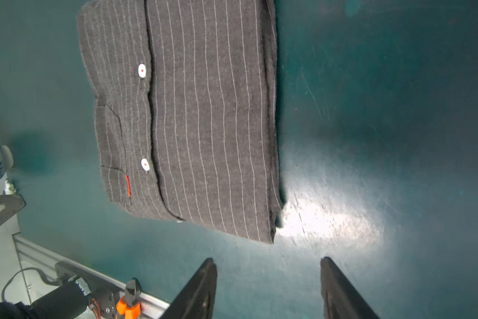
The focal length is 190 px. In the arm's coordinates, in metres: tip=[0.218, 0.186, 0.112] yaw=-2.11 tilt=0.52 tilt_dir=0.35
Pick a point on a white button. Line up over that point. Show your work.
White button: pixel (142, 70)
Where the gripper would land: (301, 202)
Error right in the image: about -0.150 m
Error up in the image: about 0.121 m
Image right, in the arm's axes = (cos(yaw), sin(yaw)) = (cos(-2.11), sin(-2.11)) = (-0.513, -0.858)
Image up, in the arm's axes = (-sin(yaw), cos(yaw)) = (0.858, -0.513)
Move = error right * image right + error up * image up = -0.150 * (-0.513, -0.858) + 0.121 * (0.858, -0.513) = (0.181, 0.067) m
New position = tip + move = (0.218, 0.186) + (0.181, 0.067) = (0.399, 0.253) m
Distance to move = sqrt(0.181^2 + 0.067^2) = 0.193 m
Lined up to begin with (within 0.02 m)? 0.193 >= 0.02, so no
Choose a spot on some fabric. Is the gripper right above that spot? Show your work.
Fabric: pixel (190, 117)
Where the gripper would land: (301, 202)
Error right in the image: about -0.096 m
Error up in the image: about 0.077 m
Image right, in the arm's axes = (cos(yaw), sin(yaw)) = (cos(-2.11), sin(-2.11)) = (-0.513, -0.858)
Image up, in the arm's axes = (-sin(yaw), cos(yaw)) = (0.858, -0.513)
Move = error right * image right + error up * image up = -0.096 * (-0.513, -0.858) + 0.077 * (0.858, -0.513) = (0.115, 0.043) m
New position = tip + move = (0.218, 0.186) + (0.115, 0.043) = (0.333, 0.229) m
Distance to move = sqrt(0.115^2 + 0.043^2) = 0.123 m
Lined up (within 0.02 m)? 0.123 >= 0.02, so no
